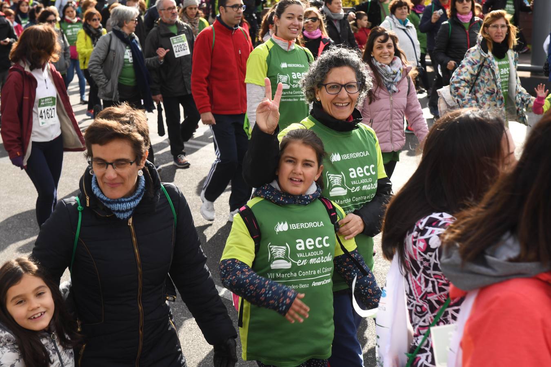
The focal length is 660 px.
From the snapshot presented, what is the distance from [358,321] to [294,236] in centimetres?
92

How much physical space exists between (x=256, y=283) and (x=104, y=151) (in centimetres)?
85

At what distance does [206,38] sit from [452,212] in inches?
185

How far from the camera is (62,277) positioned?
5.33 metres

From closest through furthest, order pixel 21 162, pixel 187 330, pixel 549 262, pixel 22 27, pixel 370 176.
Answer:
pixel 549 262, pixel 370 176, pixel 187 330, pixel 21 162, pixel 22 27

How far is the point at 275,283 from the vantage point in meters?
2.70

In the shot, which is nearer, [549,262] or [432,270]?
[549,262]

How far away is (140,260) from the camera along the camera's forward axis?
9.02 feet

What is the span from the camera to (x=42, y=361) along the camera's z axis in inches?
105

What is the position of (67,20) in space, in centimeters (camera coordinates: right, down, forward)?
(-398, -313, 1273)

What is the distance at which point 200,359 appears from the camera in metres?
4.16

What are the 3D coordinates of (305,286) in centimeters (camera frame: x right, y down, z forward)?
(13, 46, 294)

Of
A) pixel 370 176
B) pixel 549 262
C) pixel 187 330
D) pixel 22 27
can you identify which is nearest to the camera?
pixel 549 262

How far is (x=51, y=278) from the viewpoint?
9.04 ft

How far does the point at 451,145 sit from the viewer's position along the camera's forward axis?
207 cm

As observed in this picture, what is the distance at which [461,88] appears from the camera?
6328 mm

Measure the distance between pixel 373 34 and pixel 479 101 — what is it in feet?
4.64

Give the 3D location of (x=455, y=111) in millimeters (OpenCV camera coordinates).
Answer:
(599, -241, 2213)

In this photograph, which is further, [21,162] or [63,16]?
[63,16]

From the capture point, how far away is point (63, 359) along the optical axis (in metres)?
2.76

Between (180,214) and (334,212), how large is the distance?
713 millimetres

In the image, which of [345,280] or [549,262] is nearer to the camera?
[549,262]

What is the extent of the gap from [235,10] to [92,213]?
4.04 meters
